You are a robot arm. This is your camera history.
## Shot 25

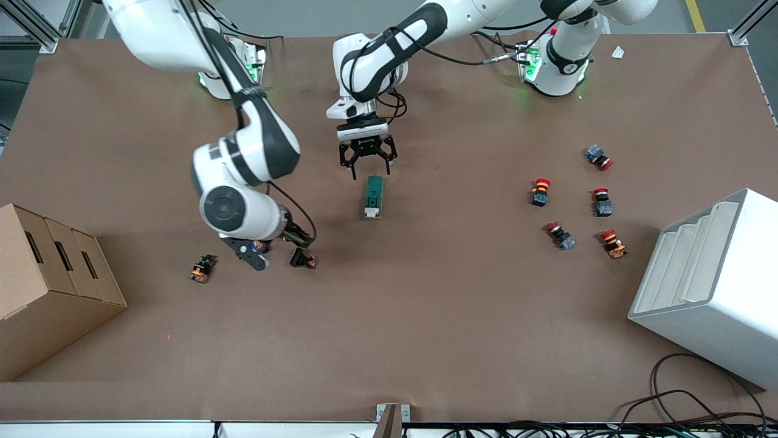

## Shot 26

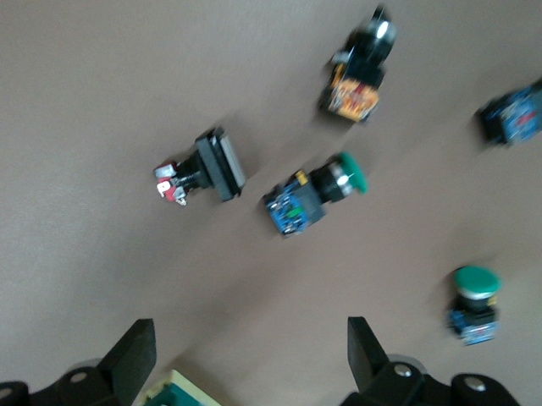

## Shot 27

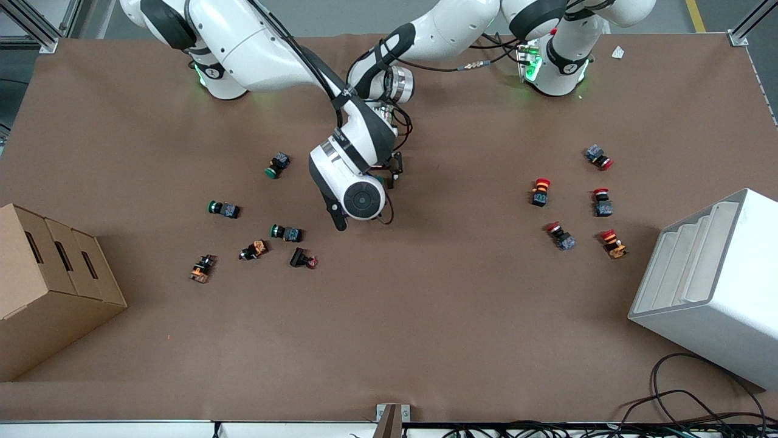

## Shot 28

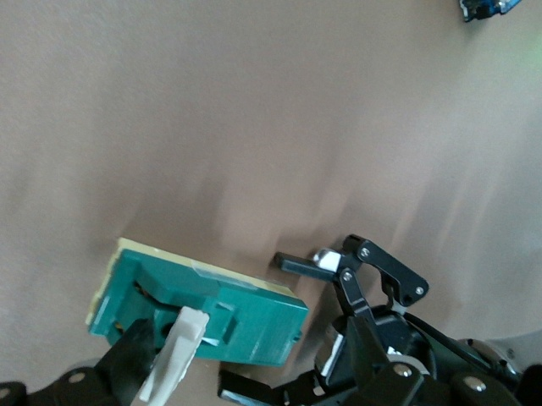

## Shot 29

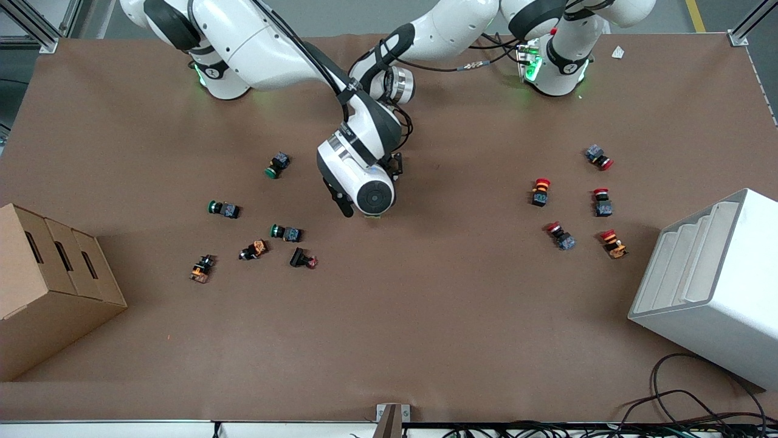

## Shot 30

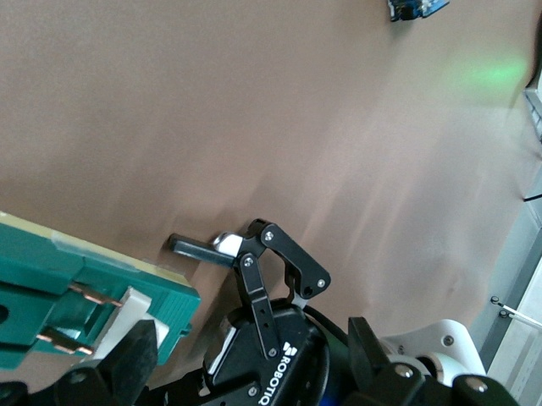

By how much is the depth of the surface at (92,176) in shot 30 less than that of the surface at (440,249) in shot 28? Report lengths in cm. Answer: 14.3 cm
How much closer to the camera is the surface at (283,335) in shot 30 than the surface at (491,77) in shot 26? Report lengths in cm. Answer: 7.7 cm
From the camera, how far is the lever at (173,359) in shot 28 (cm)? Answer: around 12.7 cm
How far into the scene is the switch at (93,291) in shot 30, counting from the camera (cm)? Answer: around 14.0 cm
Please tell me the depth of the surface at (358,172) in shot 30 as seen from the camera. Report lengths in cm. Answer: around 28.0 cm
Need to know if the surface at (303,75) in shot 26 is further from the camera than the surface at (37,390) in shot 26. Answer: no
